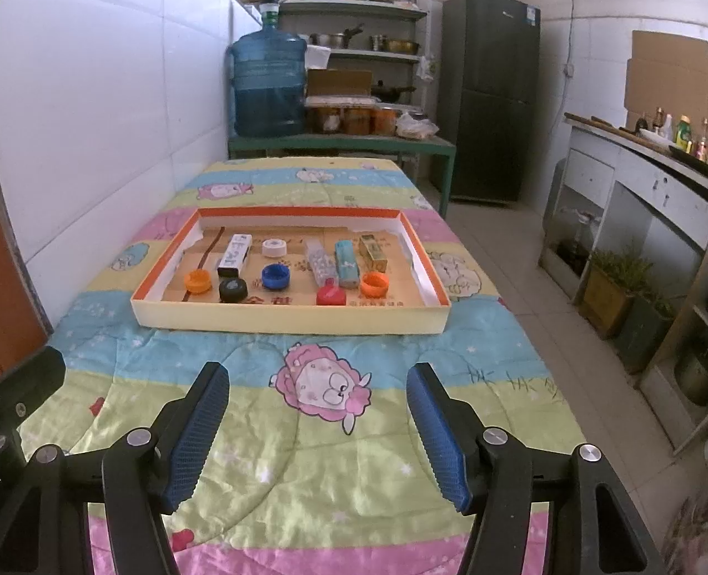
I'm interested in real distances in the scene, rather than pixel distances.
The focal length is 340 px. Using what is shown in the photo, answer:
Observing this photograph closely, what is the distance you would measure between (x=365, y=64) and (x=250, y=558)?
2481 mm

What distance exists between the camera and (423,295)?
0.365 metres

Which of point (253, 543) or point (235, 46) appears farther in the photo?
point (235, 46)

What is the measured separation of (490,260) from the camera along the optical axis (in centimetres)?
155.8

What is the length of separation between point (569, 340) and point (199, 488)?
1.295m

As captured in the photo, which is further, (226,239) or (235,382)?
(226,239)

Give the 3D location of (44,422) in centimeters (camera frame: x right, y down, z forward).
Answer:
(-24.3, 11.3, 17.3)

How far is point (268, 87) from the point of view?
1.002m

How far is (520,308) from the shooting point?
4.106 ft

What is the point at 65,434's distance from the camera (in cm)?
17.3

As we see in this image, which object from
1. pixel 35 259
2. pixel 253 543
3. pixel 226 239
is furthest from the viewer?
pixel 226 239

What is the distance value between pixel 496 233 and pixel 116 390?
6.318ft

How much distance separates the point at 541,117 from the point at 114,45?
246.3cm

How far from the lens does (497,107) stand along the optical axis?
183.8 cm

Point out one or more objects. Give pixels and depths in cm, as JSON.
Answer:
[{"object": "red bottle cap", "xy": [331, 294], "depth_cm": 33.5}, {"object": "cartoon-sheep patterned quilt", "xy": [327, 454], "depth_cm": 20.8}]

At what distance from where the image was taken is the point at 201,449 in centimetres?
8.3

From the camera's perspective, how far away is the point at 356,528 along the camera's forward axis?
16.5 centimetres

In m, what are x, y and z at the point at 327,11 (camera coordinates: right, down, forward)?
(-0.123, -1.838, 1.743)
